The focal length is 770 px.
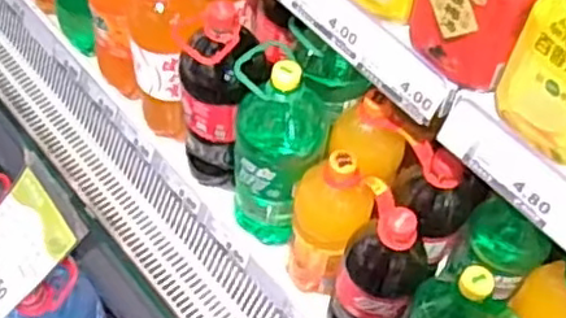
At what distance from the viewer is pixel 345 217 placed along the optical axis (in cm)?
83.7

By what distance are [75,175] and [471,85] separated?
717 millimetres

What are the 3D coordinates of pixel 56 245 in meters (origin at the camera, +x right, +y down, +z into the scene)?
(-0.296, 0.114, 0.990)

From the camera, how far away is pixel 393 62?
0.704 m

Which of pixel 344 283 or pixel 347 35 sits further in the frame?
pixel 344 283

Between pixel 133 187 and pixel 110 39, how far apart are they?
0.808 feet

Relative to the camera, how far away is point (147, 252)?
1.135 meters

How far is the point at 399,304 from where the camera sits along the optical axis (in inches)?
32.30

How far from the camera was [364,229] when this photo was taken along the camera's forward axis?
813 millimetres

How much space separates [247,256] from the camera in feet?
3.353

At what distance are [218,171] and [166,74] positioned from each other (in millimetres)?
164

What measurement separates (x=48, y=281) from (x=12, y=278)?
0.174ft

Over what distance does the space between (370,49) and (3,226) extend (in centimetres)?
60.9

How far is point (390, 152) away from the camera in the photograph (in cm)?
86.4

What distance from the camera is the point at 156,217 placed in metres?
1.137

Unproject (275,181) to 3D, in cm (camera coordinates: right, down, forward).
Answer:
(-0.9, 2.5, 87.7)

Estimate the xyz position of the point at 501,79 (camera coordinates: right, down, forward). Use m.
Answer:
(0.174, -0.063, 0.634)

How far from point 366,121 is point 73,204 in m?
0.414

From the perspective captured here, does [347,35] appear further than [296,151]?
No

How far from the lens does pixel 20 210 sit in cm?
103.2
